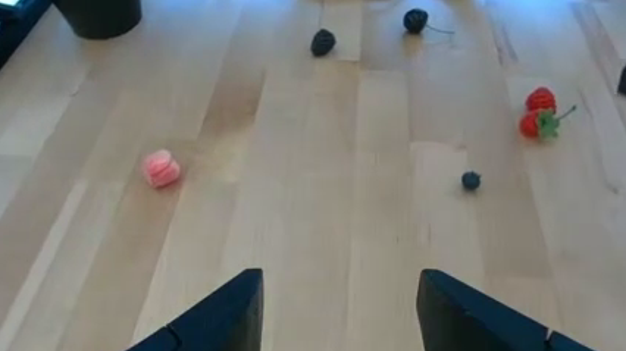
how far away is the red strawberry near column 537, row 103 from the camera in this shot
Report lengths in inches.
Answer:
16.8 in.
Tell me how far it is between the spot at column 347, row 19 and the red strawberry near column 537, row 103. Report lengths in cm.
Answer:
23.3 cm.
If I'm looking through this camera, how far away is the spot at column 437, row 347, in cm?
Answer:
9.3 cm.
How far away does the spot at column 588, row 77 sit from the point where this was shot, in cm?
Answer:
47.8 cm.
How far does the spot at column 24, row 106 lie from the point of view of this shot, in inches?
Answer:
18.5 in.
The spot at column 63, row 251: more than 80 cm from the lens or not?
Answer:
Nope.
